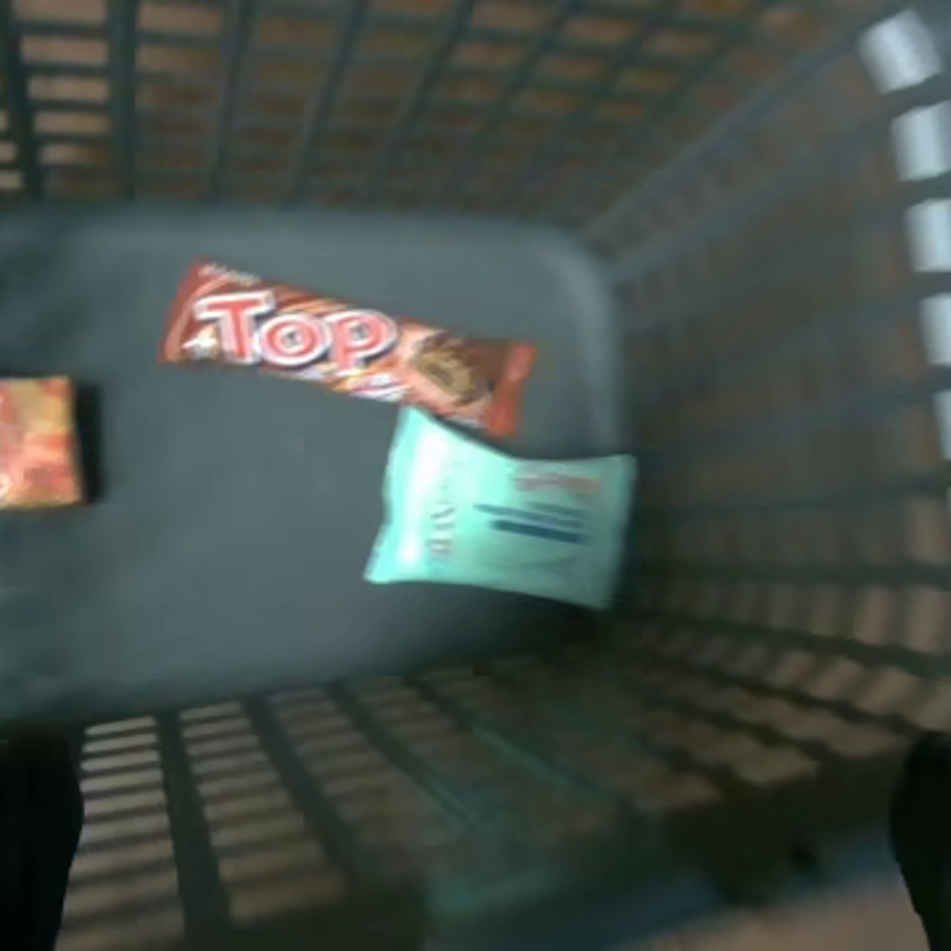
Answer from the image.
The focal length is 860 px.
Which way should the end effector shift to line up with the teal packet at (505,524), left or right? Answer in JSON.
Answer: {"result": "right"}
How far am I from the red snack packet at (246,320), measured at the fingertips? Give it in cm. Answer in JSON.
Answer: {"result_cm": 33.6}
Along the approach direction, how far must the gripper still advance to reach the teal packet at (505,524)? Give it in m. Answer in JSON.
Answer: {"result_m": 0.302}
